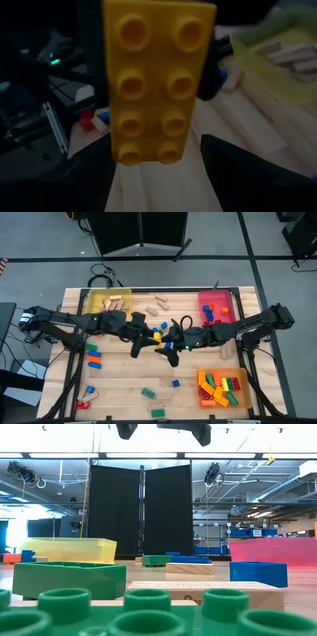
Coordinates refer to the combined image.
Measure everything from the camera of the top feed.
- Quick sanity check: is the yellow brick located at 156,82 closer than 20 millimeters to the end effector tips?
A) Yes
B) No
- B) No
